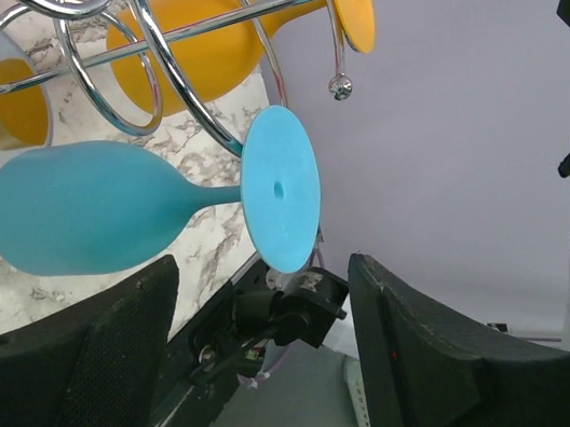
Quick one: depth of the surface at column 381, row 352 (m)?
0.106

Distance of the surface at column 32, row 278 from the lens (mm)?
327

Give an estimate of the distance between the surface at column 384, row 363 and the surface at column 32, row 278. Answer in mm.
315

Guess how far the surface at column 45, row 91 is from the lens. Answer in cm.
33.6

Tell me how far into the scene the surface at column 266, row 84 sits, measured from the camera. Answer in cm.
70.8

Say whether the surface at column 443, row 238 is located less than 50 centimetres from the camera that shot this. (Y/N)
N.

